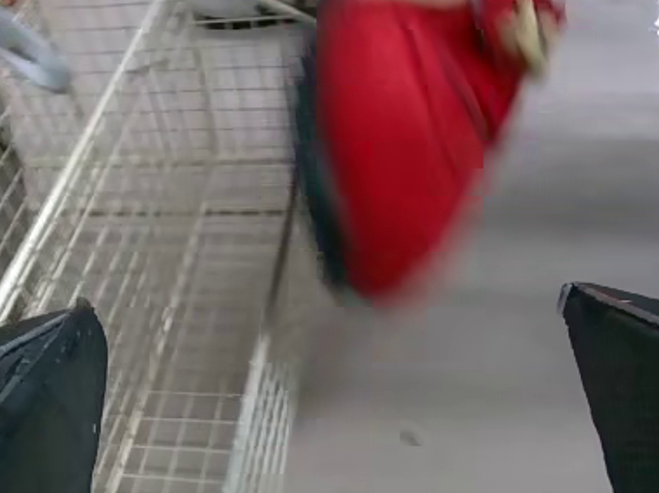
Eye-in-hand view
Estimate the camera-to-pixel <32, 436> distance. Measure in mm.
approx. 65 mm
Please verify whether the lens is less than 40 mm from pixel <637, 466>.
no
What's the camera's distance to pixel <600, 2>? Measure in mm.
approx. 543 mm
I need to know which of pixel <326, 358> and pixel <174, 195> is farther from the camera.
pixel <174, 195>
